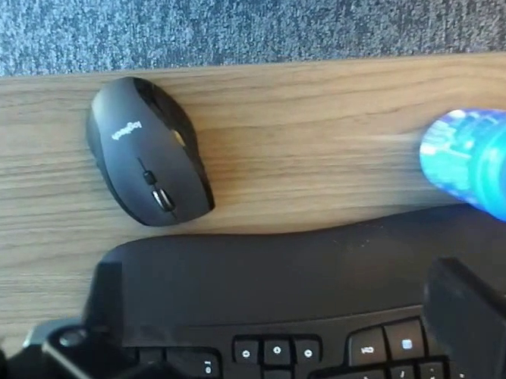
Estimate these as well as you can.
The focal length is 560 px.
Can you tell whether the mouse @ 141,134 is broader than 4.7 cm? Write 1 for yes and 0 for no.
1
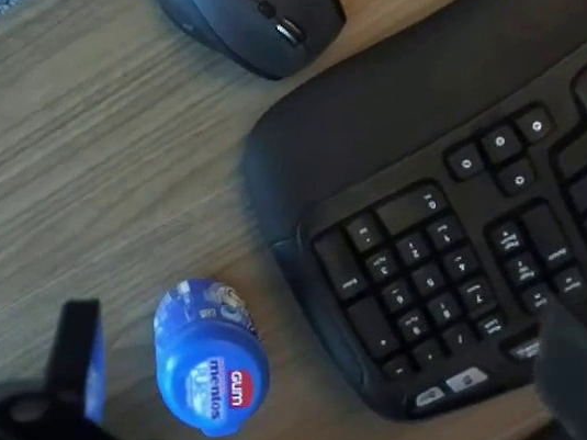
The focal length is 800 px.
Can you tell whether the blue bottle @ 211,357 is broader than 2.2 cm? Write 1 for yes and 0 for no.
1
